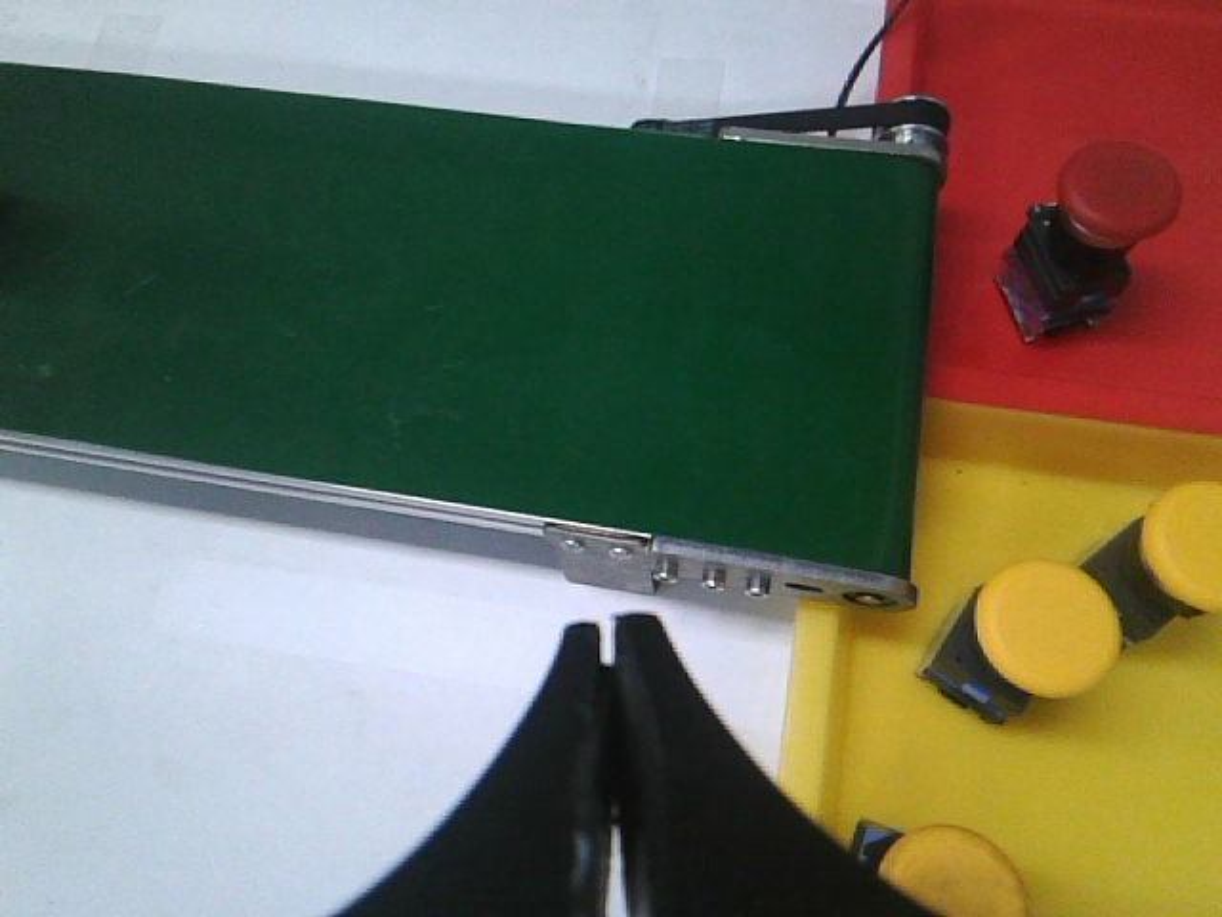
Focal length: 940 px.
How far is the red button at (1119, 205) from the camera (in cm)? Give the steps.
Physical size ≈ 3.7 cm
Edges: (1119, 142), (1119, 247)
Apparent size = 247 - 142 = 105 px
Distance = focal length × physical size / apparent size = 940 × 3.7 / 105 = 33.1 cm
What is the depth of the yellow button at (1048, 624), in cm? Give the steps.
Physical size ≈ 3.7 cm
Edges: (1000, 672), (1092, 581)
Apparent size = √((1092 - 1000)² + (672 - 581)²) = 129 px
Distance = focal length × physical size / apparent size = 940 × 3.7 / 129 = 27.0 cm
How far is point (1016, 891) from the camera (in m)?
0.238
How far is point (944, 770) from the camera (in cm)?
32.0
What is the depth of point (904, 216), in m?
0.320
